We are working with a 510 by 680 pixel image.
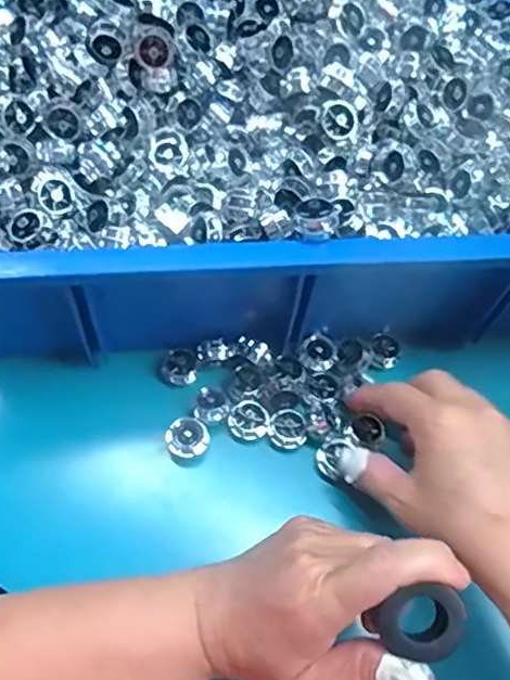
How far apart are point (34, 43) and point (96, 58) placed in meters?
0.041

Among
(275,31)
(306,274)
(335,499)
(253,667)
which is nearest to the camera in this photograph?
(253,667)

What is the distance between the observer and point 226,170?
413 millimetres

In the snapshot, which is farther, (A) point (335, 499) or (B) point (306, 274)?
(A) point (335, 499)

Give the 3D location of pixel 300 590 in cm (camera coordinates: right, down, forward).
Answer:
(2.0, 10.9, 26.8)

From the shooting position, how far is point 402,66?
1.418ft

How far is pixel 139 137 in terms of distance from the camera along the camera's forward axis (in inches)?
17.07

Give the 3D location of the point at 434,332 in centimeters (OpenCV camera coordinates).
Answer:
(12.3, -0.4, 43.8)

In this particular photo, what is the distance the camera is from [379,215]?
0.387m

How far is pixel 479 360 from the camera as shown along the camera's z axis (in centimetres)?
45.6

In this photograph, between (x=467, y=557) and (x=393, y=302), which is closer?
(x=467, y=557)

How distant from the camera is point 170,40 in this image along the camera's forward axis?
1.405 ft

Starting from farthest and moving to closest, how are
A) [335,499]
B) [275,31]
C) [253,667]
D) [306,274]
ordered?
[275,31]
[335,499]
[306,274]
[253,667]

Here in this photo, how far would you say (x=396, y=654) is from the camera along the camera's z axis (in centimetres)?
25.9

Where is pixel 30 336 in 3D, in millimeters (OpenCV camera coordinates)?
(-143, -1, 404)

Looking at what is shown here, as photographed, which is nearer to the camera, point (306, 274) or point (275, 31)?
point (306, 274)

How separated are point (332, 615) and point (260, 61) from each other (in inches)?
13.51

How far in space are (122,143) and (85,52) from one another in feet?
0.207

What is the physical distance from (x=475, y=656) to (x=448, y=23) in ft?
1.445

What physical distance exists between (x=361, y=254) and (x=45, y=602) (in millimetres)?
245

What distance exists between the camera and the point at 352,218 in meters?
0.364

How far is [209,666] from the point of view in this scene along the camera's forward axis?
0.298 m

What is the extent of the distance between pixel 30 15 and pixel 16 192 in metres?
0.142
